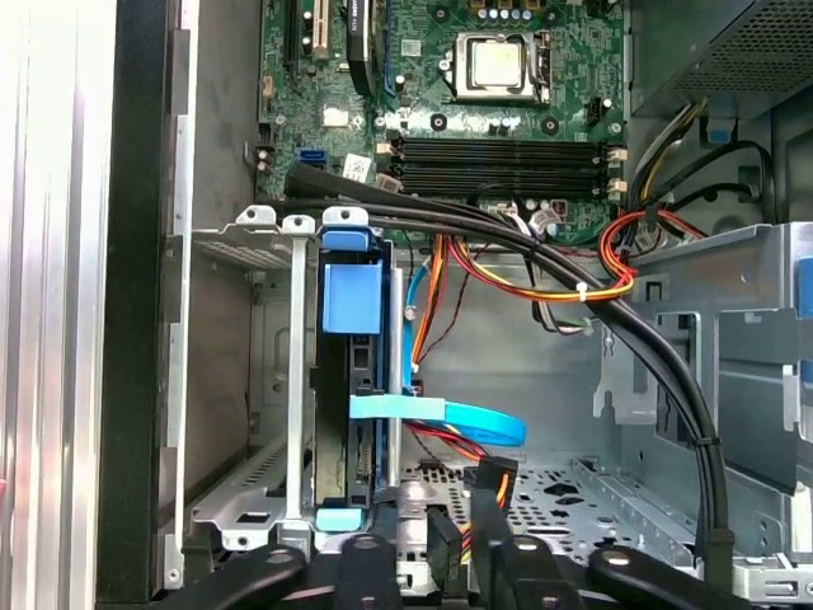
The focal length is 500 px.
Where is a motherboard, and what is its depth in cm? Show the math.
Position in the image: (487, 102)
Edges: (259, 122), (623, 122)
Size in pixels = 623 - 259 = 364 px
Actual size ~ 24.5 cm
Depth = focal length * actual size / size in pixels = 500 * 24.5 / 364 = 33.7 cm
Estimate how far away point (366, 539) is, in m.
0.118
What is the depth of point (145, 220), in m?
0.176
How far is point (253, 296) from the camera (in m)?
0.347
